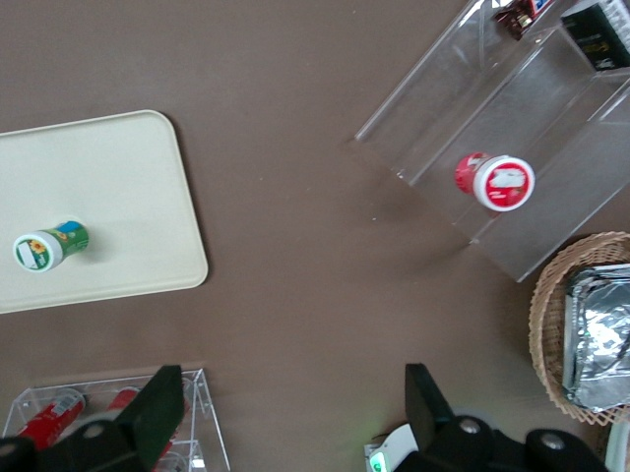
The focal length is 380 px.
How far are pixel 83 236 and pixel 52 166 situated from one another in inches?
4.26

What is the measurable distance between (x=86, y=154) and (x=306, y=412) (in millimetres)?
543

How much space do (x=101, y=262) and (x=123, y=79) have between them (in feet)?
0.900

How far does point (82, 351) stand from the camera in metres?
0.633

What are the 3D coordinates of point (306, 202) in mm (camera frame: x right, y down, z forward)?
(-19, -51, 557)

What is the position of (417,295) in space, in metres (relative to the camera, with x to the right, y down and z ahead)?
(0.155, 0.093, 0.598)

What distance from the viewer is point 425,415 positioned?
109 millimetres

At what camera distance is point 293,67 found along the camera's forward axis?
1.655ft

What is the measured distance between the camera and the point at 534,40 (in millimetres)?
487

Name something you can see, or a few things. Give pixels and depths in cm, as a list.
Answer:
- tray (109, 167): 54.4 cm
- green gum (49, 246): 49.7 cm

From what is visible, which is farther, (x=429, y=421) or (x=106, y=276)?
(x=106, y=276)

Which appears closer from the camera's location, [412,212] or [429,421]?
[429,421]

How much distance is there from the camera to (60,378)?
2.125 ft

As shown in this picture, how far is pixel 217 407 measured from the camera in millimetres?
662

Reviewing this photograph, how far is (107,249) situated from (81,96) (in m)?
0.221

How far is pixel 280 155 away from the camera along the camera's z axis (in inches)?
21.19

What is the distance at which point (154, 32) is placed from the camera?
494 mm
